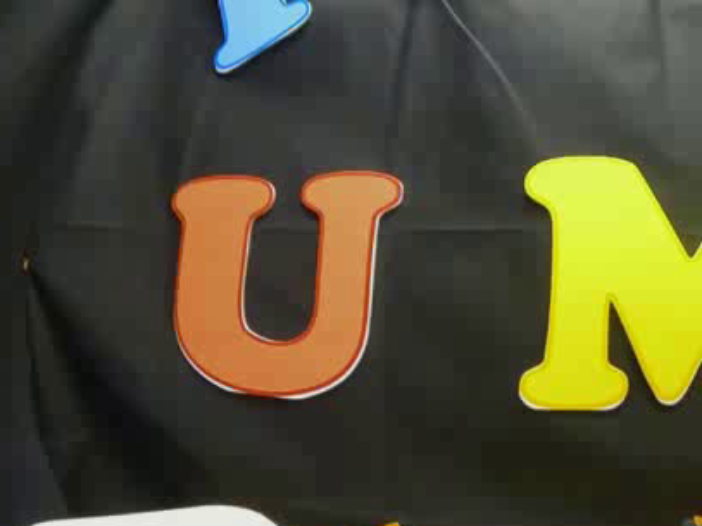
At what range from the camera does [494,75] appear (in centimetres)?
59.5

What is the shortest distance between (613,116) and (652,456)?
1.370 ft

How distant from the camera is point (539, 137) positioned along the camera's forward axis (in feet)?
1.83

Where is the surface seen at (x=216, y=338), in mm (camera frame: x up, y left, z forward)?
(-97, 167, 650)

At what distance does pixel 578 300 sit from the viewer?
0.50 m

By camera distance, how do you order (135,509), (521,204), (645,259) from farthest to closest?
(135,509)
(521,204)
(645,259)

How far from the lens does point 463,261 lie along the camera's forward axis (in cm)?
56.3

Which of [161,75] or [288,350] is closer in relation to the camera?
[288,350]

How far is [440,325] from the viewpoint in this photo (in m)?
0.56

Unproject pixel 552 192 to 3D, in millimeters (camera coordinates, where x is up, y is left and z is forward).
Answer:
(85, -203, 534)

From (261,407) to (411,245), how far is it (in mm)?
270

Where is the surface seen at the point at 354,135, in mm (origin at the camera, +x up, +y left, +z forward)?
(172, 3, 654)

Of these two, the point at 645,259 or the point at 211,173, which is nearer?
the point at 645,259

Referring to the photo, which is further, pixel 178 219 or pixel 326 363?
pixel 178 219

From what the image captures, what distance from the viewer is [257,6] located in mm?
754

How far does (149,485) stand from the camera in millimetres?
690

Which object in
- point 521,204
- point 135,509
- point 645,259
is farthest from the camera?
point 135,509

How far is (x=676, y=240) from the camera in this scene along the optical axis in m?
0.48

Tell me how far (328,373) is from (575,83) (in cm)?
45.7

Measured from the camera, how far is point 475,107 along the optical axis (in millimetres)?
596

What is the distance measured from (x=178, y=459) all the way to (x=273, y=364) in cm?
21.2

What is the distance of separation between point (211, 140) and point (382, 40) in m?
0.27

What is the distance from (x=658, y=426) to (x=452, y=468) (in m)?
0.22
